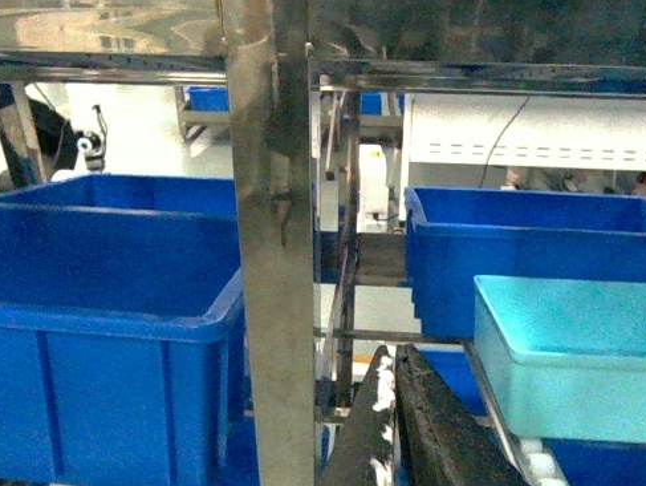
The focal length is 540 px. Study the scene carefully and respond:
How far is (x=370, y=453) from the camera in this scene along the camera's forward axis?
0.232 ft

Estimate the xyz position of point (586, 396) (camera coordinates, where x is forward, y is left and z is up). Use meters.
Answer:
(0.520, -0.261, -0.152)

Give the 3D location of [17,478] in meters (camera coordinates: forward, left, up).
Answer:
(0.474, 0.264, -0.205)

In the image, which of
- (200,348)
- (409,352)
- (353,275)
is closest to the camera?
(409,352)

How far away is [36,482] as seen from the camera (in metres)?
0.474

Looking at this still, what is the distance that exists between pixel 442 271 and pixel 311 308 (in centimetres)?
50.5

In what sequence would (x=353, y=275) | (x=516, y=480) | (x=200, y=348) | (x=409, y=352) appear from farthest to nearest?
(x=353, y=275)
(x=200, y=348)
(x=409, y=352)
(x=516, y=480)

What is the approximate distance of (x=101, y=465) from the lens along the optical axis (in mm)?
461

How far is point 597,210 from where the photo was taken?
101.4 centimetres

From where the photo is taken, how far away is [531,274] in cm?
74.5

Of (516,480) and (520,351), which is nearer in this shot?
(516,480)

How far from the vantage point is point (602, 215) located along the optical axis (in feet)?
3.329

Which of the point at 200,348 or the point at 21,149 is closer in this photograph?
the point at 200,348

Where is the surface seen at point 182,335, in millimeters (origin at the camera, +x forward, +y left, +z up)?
(399, 103, -68)

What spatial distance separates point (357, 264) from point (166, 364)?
70.7cm

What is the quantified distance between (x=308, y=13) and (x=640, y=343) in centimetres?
72.1

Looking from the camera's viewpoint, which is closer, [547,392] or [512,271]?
[547,392]

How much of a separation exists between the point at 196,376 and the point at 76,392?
0.102 meters

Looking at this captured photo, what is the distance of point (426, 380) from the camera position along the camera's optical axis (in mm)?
85

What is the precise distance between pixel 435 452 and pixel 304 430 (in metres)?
0.266

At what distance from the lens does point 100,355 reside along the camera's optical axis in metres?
0.421

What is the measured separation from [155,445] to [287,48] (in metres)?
0.355

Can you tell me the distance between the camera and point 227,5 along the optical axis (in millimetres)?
216
